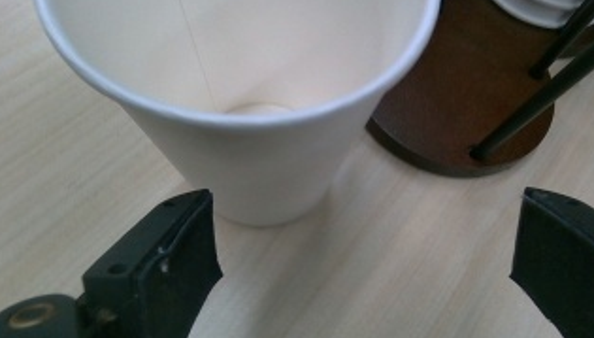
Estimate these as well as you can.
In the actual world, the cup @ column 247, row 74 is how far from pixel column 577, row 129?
175 mm.
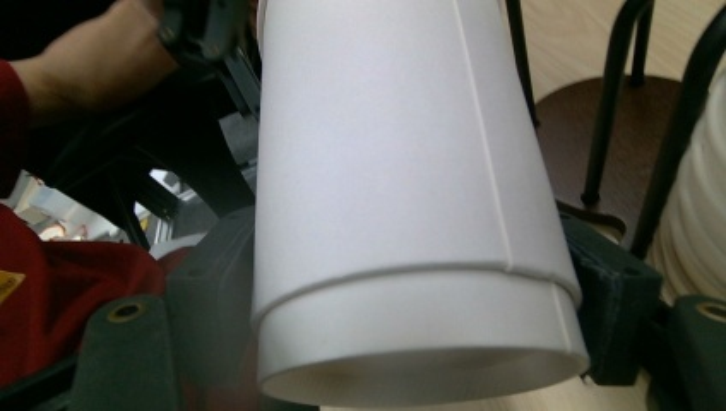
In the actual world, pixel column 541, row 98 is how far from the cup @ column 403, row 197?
246 mm.
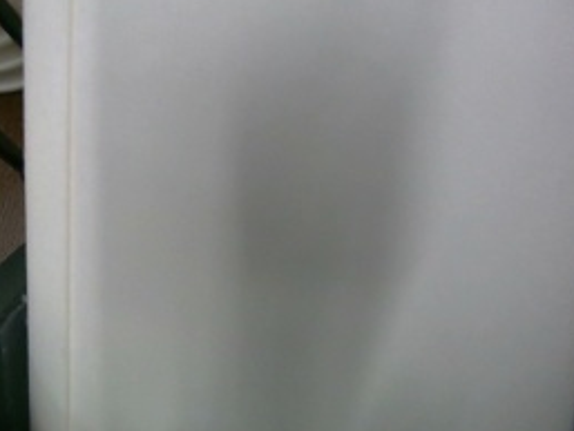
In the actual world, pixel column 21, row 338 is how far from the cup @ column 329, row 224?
46 mm.
